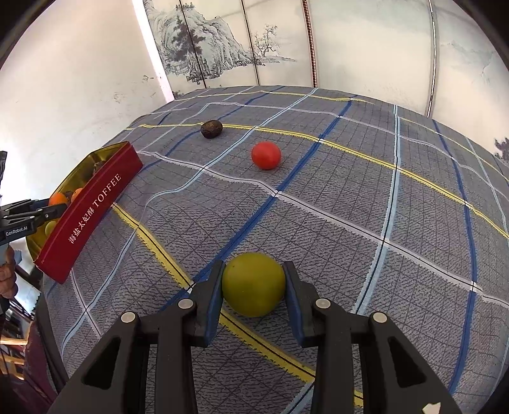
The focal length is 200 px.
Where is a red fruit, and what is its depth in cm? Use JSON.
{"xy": [265, 155], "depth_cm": 19.3}
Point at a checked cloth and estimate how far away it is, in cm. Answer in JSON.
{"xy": [365, 197], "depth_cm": 15.8}
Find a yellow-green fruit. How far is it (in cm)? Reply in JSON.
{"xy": [252, 288], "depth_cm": 9.1}
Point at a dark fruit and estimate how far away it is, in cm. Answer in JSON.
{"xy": [211, 128], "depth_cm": 27.7}
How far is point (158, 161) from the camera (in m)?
0.276
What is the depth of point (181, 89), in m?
1.390
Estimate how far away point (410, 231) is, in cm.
12.6
